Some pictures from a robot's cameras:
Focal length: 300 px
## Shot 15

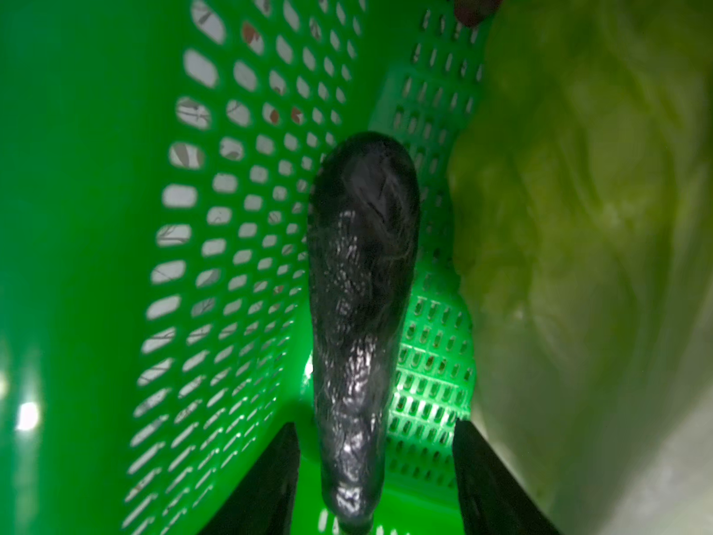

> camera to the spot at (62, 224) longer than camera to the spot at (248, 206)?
no
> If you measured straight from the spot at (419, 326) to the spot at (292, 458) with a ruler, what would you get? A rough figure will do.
8 cm
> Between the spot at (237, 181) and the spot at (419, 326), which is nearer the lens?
the spot at (237, 181)
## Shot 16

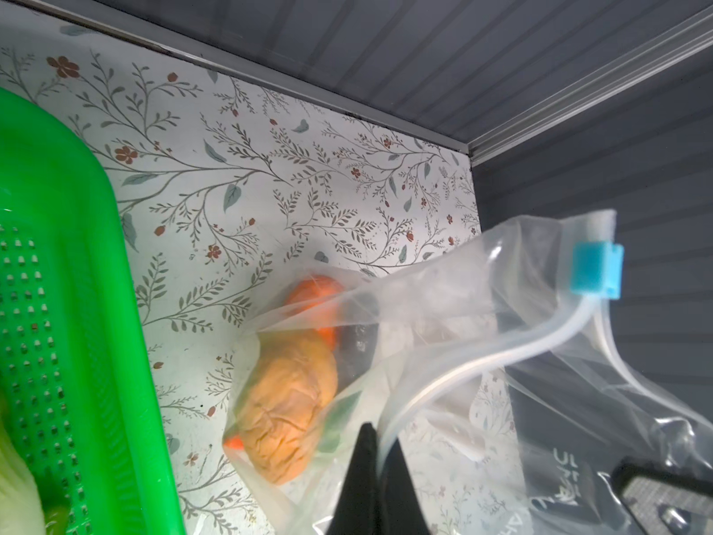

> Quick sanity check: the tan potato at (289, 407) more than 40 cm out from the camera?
no
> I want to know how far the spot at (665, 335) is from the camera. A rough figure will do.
43 cm
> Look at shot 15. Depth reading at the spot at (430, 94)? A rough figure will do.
13 cm
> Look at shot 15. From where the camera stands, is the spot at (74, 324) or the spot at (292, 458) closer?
the spot at (74, 324)
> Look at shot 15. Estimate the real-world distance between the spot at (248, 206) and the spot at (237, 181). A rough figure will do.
1 cm
